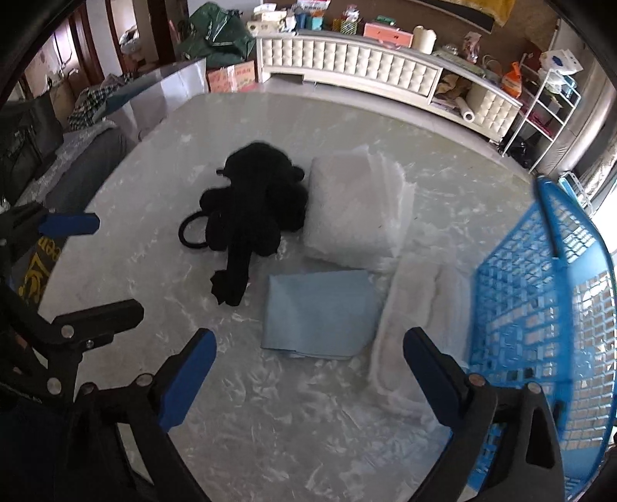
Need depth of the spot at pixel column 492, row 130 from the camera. Around 100.1 centimeters
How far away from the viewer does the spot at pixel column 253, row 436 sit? Around 13.9 centimeters
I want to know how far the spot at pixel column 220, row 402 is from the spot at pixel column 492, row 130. Around 178.5 centimeters
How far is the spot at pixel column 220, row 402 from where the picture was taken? Around 15.0 centimeters
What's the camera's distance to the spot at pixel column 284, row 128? Around 29.6 centimeters
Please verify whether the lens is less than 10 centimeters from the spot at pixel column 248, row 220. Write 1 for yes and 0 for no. 0
